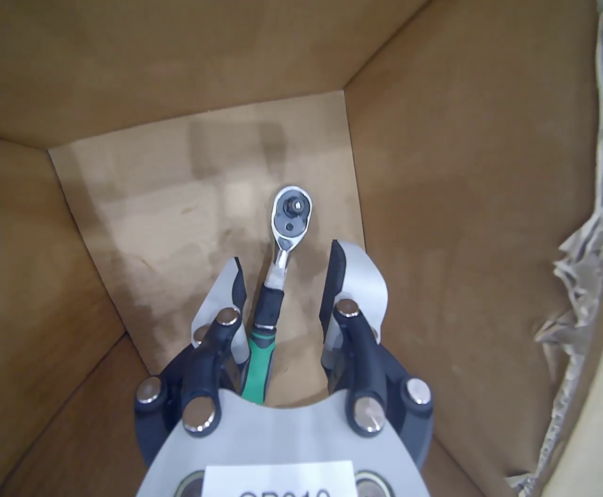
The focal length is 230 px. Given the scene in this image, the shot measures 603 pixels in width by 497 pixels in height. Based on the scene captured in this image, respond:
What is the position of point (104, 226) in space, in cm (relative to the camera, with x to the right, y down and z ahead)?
(-14.1, -1.5, 16.0)

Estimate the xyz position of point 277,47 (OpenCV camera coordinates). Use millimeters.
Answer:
(-10, -98, 106)

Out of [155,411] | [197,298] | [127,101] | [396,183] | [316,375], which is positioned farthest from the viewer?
[316,375]

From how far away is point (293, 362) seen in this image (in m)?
0.222

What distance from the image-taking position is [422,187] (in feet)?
0.448

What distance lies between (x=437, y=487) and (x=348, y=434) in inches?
7.57

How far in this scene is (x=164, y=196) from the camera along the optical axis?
165 millimetres

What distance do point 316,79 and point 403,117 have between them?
0.066 metres

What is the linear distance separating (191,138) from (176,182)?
0.112 feet

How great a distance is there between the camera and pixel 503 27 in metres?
0.071

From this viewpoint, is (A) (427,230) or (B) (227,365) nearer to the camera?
(B) (227,365)

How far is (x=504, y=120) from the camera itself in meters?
0.085

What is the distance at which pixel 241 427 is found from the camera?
2.17 inches

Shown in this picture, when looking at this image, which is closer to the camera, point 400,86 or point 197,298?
point 400,86

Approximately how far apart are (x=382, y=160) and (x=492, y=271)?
3.87 inches

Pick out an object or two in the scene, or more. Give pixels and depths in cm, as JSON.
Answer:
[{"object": "ratchet wrench", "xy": [287, 226], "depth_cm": 17.6}, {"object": "box floor", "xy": [166, 211], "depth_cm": 16.8}]

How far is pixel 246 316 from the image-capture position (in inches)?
7.90

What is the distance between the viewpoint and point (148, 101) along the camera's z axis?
12.4 cm
